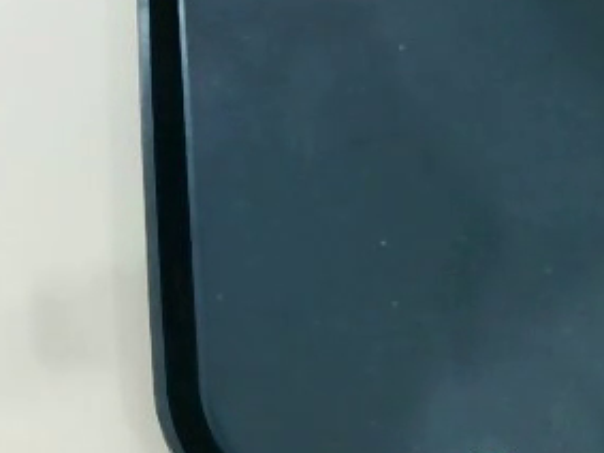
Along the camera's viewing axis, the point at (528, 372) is 265 mm out.
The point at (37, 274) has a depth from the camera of 273 mm.
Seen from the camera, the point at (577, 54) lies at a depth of 294 mm.
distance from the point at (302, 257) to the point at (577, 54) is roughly 139 mm
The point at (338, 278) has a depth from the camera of 271 mm.
